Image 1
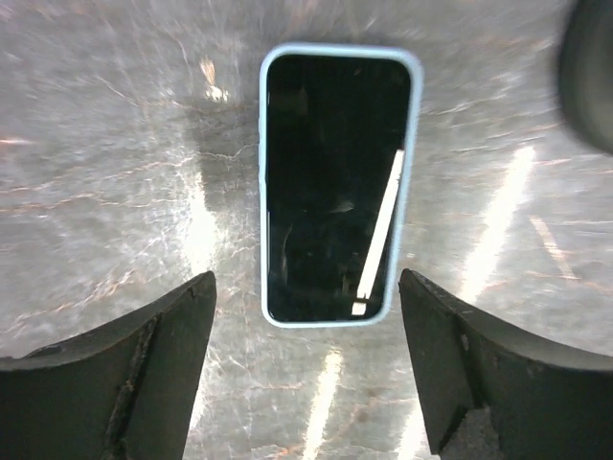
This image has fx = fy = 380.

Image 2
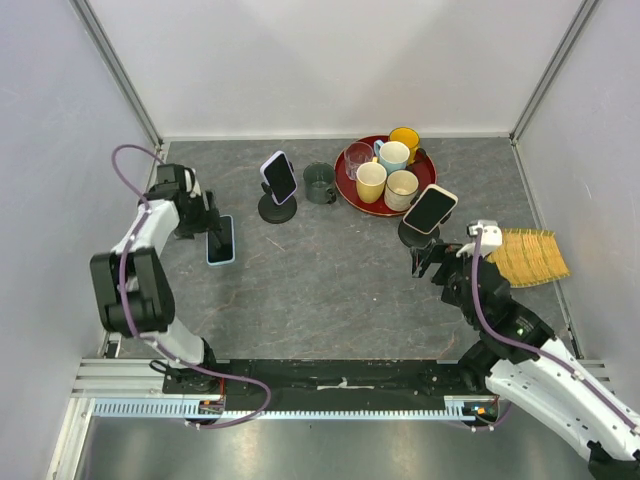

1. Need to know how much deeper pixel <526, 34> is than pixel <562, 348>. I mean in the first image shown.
10.7 centimeters
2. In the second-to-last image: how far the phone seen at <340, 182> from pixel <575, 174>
14.3 centimeters
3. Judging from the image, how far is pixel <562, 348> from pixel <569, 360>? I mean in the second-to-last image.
1.7 centimeters
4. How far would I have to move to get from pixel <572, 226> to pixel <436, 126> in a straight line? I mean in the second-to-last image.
11.6 centimeters
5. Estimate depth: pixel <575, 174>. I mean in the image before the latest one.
21.8 centimeters
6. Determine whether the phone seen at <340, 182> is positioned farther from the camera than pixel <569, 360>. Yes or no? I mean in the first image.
yes
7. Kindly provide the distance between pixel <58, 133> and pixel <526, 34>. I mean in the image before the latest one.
23.2 centimeters
